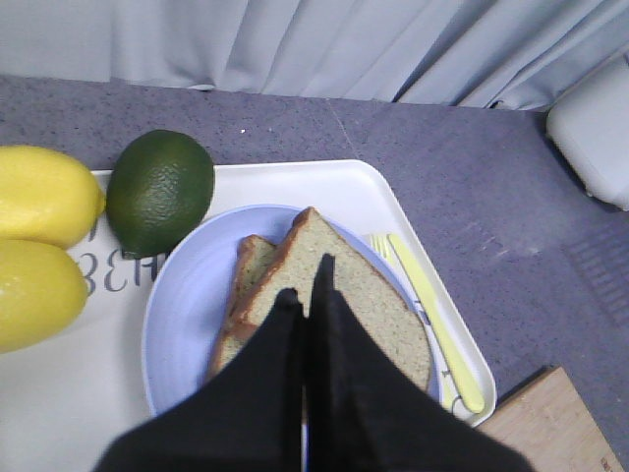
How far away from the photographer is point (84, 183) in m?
0.272

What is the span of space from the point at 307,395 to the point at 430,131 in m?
0.584

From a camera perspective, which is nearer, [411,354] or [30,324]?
[30,324]

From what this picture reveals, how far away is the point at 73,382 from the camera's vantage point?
0.266 meters

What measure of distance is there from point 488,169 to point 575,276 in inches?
7.11

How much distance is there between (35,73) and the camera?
0.357 meters

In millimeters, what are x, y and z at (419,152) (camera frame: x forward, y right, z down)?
(601, 129, -76)

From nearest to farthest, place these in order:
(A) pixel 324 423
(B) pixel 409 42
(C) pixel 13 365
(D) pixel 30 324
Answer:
(A) pixel 324 423 → (D) pixel 30 324 → (C) pixel 13 365 → (B) pixel 409 42

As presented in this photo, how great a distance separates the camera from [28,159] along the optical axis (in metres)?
0.257

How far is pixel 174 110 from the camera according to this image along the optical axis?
0.418m

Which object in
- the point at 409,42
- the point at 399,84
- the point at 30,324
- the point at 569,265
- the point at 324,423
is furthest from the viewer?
the point at 569,265

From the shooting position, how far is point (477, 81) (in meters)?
0.704

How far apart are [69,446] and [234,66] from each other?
0.320 metres

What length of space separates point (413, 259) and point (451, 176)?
0.603ft

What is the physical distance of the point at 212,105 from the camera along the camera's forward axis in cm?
44.7

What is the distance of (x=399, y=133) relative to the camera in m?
0.600

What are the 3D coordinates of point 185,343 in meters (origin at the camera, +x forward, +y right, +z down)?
(0.310, -0.083, 0.083)

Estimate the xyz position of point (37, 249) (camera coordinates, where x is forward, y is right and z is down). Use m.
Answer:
(0.242, -0.138, 0.017)

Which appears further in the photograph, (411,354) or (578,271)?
(578,271)

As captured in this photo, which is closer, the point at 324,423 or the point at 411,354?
the point at 324,423

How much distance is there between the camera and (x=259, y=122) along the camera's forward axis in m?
0.470

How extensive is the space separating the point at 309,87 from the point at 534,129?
0.505 meters
